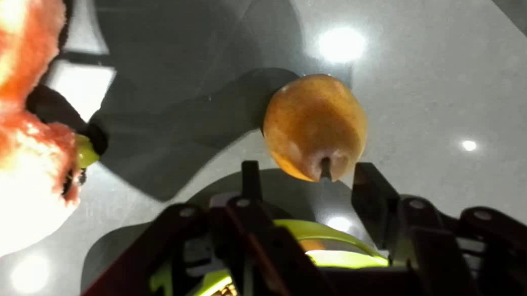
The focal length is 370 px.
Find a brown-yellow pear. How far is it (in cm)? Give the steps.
Position in the image: (315, 117)
Opposite edges: (273, 158), (357, 101)
Apparent span = sqrt((357 - 273)^2 + (158 - 101)^2) = 102 px
Real span: about 5.9 cm
Depth = focal length * real span / apparent span = 370 * 5.9 / 102 = 21.4 cm
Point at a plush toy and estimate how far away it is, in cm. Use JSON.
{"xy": [2, 164], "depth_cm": 16.7}
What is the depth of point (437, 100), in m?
0.301
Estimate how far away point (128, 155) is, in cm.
24.2
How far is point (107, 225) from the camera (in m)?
0.251
